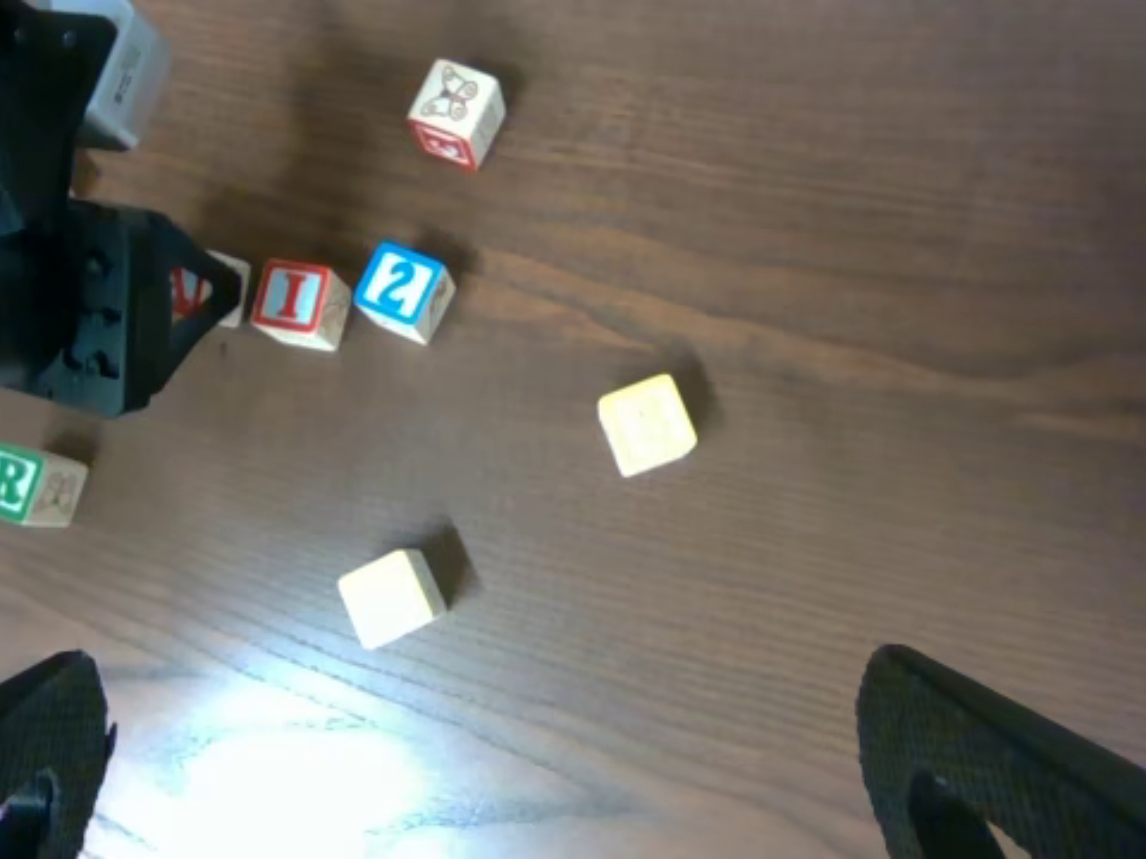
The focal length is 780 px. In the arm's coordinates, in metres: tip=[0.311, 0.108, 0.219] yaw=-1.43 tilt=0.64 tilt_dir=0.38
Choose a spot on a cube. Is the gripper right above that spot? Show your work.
Cube: pixel (390, 592)
Where the gripper would land: (568, 617)
Gap right in the picture ~ -0.067 m
Gap up in the picture ~ 0.010 m
Picture right, in the arm's axes = (cos(yaw), sin(yaw)) = (cos(-1.43), sin(-1.43)) = (0.140, -0.990)
Picture up, in the arm's axes = (-sin(yaw), cos(yaw)) = (0.990, 0.140)
Move = gap right * picture right + gap up * picture up = -0.067 * (0.140, -0.990) + 0.010 * (0.990, 0.140) = (0.001, 0.068) m
New position = tip + move = (0.311, 0.108) + (0.001, 0.068) = (0.312, 0.176) m
Distance to move = sqrt(0.001**2 + 0.068**2) = 0.068 m
Lined up (within 0.02 m)? 0.068 >= 0.02, so no
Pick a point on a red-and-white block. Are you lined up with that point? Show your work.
Red-and-white block: pixel (304, 294)
Where the gripper would land: (568, 617)
Gap right in the picture ~ -0.106 m
Gap up in the picture ~ 0.132 m
Picture right, in the arm's axes = (cos(yaw), sin(yaw)) = (cos(-1.43), sin(-1.43)) = (0.140, -0.990)
Picture up, in the arm's axes = (-sin(yaw), cos(yaw)) = (0.990, 0.140)
Move = gap right * picture right + gap up * picture up = -0.106 * (0.140, -0.990) + 0.132 * (0.990, 0.140) = (0.116, 0.123) m
New position = tip + move = (0.311, 0.108) + (0.116, 0.123) = (0.427, 0.231) m
Distance to move = sqrt(0.116**2 + 0.123**2) = 0.169 m
Lined up (within 0.02 m)? 0.169 >= 0.02, so no
